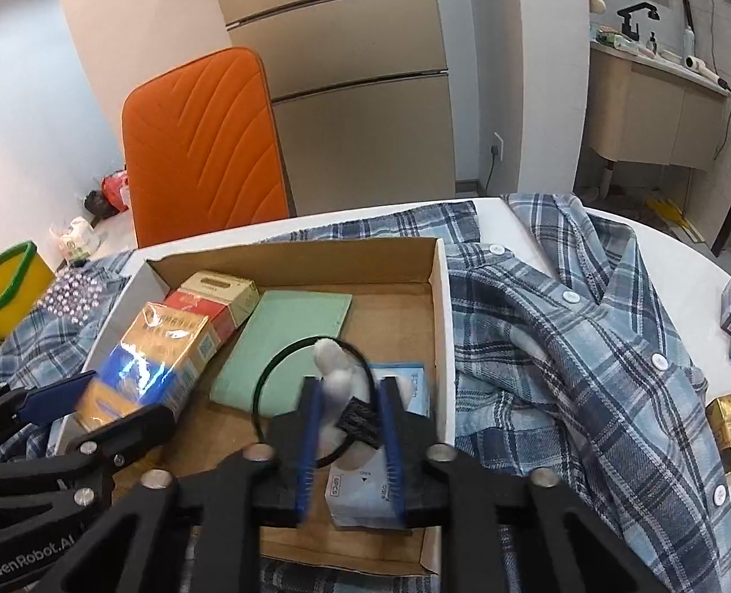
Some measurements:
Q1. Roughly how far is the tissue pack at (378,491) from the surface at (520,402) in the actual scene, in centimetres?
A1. about 9.2 cm

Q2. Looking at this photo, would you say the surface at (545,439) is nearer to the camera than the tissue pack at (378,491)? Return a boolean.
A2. false

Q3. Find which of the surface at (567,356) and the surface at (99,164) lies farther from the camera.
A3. the surface at (99,164)

